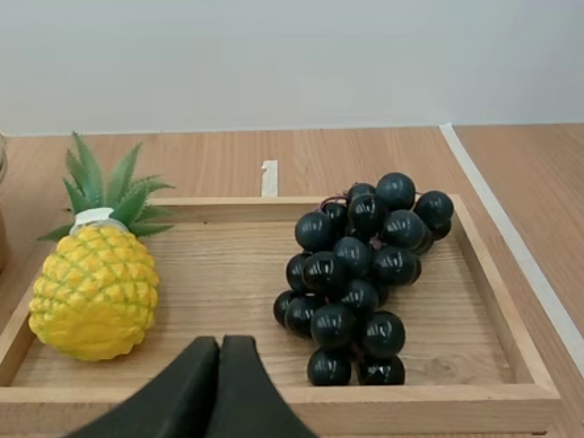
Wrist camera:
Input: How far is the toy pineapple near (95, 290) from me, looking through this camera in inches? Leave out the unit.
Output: 8.9
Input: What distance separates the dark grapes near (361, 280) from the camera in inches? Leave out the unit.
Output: 9.7
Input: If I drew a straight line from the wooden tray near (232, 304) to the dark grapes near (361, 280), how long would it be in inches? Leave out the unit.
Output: 3.2
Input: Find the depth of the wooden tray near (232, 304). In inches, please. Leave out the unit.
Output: 11.4
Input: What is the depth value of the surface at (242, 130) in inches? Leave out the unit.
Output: 19.1
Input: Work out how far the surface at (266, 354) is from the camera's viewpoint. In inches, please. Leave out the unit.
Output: 10.2
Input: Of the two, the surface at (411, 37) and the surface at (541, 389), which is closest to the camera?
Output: surface at (541, 389)
